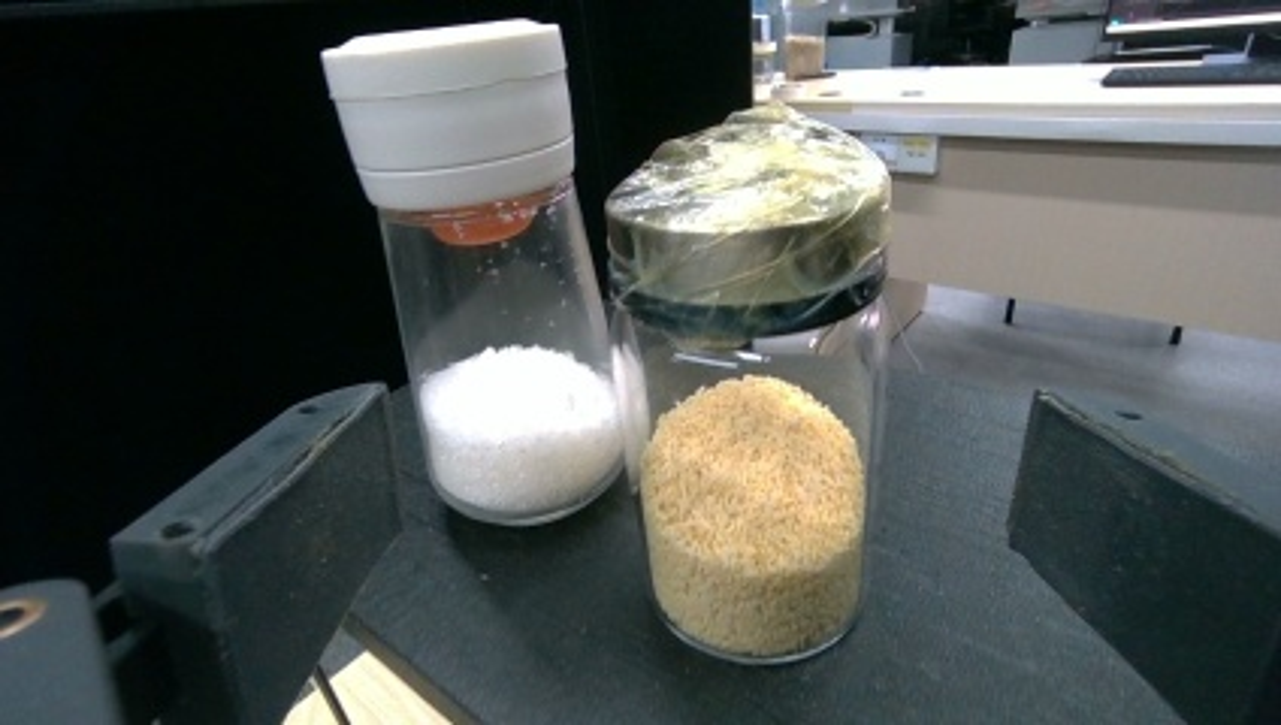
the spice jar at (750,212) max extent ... 12.2 centimetres
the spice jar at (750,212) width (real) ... 5.4 centimetres
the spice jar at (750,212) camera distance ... 11.0 centimetres
